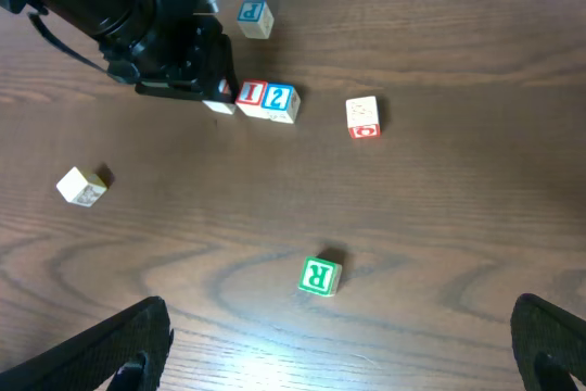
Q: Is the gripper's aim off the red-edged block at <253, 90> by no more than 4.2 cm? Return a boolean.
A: false
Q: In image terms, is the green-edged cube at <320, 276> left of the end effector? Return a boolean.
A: true
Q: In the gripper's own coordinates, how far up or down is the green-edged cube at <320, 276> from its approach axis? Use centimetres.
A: Move the gripper 12.5 cm down.
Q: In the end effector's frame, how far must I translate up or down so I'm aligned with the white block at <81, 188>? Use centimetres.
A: It's 8.5 cm down in the gripper's frame.
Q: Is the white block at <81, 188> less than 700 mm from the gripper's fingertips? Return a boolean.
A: true
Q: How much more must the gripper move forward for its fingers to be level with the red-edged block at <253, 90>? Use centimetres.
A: 31.4 cm or so.
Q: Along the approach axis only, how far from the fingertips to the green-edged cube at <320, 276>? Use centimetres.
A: 18.2 cm more.
